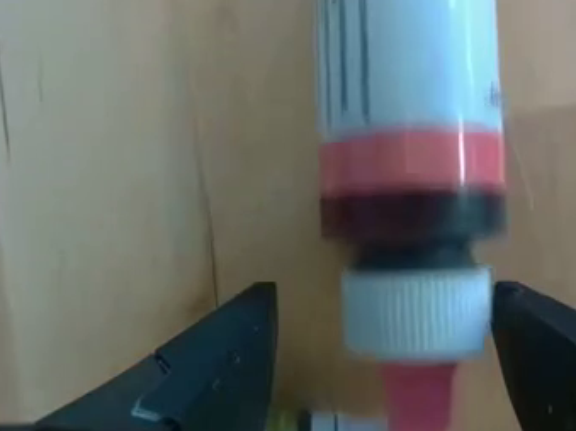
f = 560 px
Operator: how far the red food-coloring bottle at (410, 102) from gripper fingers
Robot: 4.2 centimeters
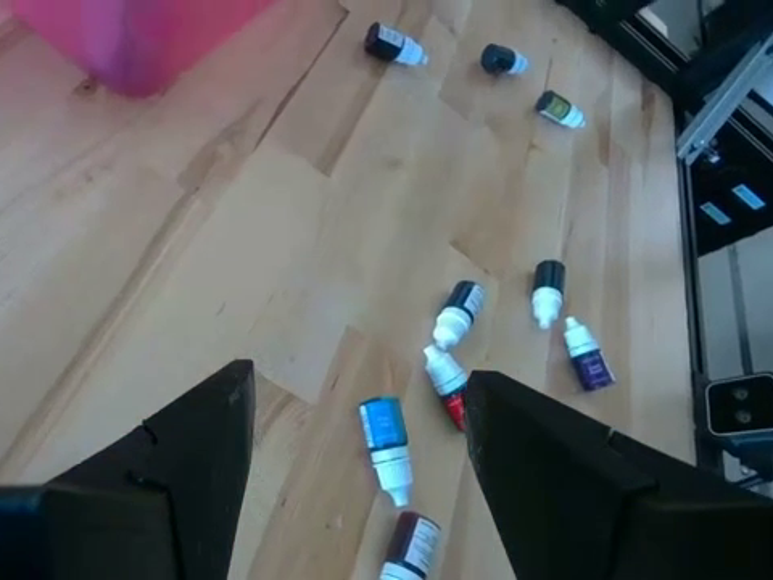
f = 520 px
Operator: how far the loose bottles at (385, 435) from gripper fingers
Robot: 13.6 centimeters
